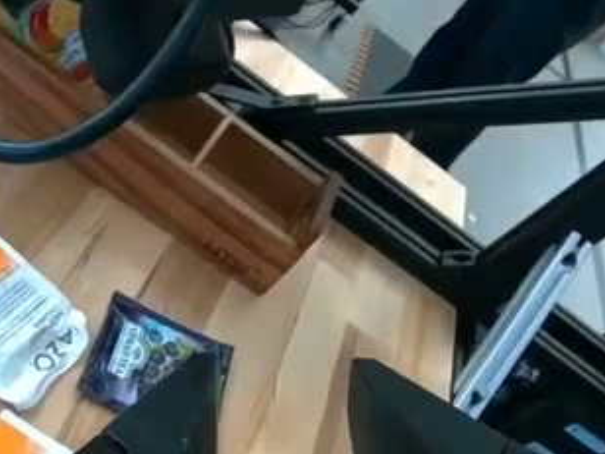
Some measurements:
Depth comparison of the spot at pixel (590,297) and the smaller black sachet near (152,352): the farther is the spot at pixel (590,297).
Measured from the camera, the closer of the white-and-orange sachet near (8,321) and the spot at pixel (148,321) is the white-and-orange sachet near (8,321).
Of the spot at pixel (228,370) and the spot at pixel (517,148), the more distant from the viewpoint is the spot at pixel (517,148).
